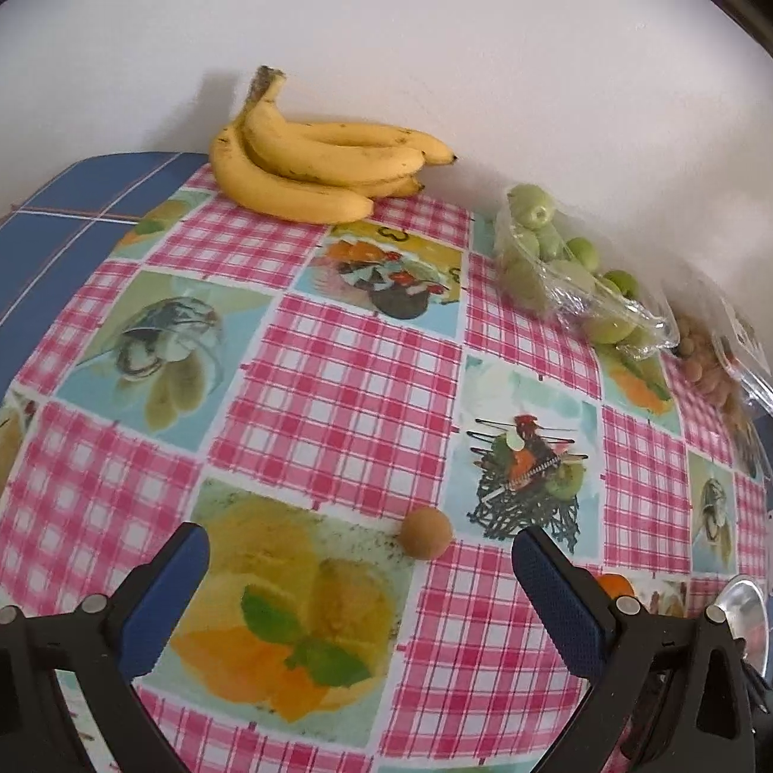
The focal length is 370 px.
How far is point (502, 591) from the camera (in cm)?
17.4
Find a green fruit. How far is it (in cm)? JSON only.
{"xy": [531, 205], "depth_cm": 25.1}
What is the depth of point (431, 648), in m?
0.16
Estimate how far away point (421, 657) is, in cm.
15.4
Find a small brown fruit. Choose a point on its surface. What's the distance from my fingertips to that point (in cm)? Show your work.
Where the fingertips would meet: at (357, 513), depth ≈ 13.1 cm
Small brown fruit: at (426, 535), depth ≈ 16.3 cm
Forward = object depth − fingertip depth = 16.3 − 13.1 = 3.2 cm
Right of the fingertips ≈ 3.2 cm
Down from the fingertips ≈ 2.0 cm
Distance = √(forward² + right² + down²) = √(3.2² + 3.2² + 2.0²) = 4.9 cm
